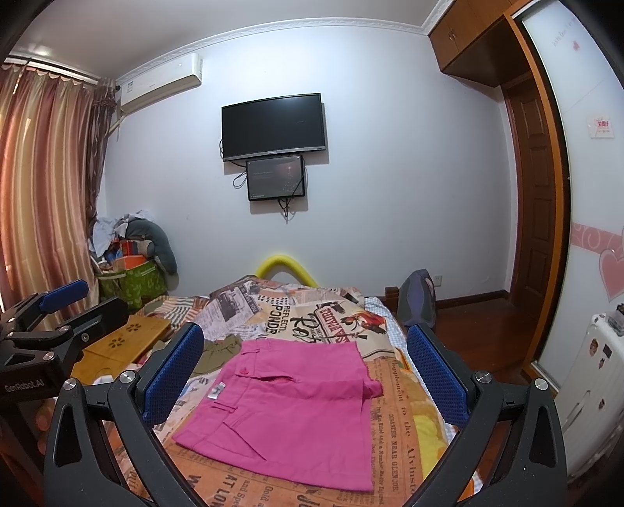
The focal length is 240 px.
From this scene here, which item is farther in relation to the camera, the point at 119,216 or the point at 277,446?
the point at 119,216

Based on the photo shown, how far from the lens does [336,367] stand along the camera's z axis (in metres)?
0.535

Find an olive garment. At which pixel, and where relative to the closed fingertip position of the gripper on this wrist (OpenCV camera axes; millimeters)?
[218, 351], offset (-276, 257, 560)

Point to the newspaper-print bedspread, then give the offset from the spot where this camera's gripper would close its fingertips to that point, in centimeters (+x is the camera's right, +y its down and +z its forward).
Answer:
(394, 420), offset (17.0, 27.2, 23.1)

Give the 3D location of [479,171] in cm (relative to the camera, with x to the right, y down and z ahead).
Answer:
(146.6, -73.5, 153.3)

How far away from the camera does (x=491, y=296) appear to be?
177.4 centimetres

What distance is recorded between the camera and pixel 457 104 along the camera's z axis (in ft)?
4.613

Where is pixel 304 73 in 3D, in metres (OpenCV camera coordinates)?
(-0.002, -1.413, 1.433)

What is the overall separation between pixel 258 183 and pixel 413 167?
1139mm

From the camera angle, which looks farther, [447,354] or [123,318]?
[123,318]

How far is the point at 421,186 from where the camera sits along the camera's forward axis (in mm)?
1605

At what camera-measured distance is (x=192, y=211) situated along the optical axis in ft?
5.680

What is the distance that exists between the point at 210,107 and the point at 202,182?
2.057 feet

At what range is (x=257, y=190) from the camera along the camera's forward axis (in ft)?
5.245

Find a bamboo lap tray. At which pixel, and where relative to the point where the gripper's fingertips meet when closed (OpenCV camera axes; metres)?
(124, 343), offset (-0.733, 0.306, 0.598)

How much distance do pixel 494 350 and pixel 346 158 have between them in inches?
66.77

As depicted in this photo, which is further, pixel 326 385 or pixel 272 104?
pixel 272 104

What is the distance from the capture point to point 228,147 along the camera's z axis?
1536 millimetres

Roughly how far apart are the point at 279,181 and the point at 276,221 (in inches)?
11.70

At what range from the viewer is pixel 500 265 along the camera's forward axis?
1711 millimetres
